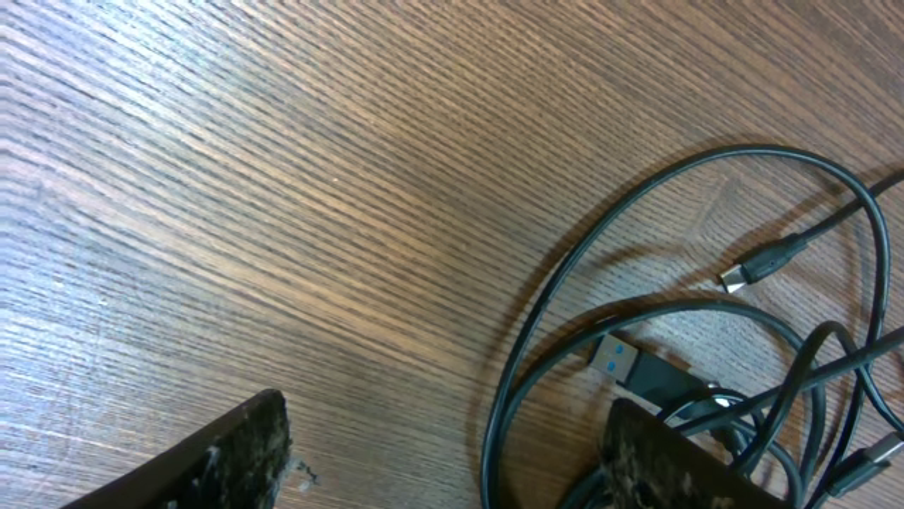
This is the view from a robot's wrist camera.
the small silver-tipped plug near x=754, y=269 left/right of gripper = right
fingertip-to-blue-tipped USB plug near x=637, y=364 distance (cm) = 8
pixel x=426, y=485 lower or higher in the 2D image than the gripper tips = lower
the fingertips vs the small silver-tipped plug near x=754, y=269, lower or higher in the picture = lower
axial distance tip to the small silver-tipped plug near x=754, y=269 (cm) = 6
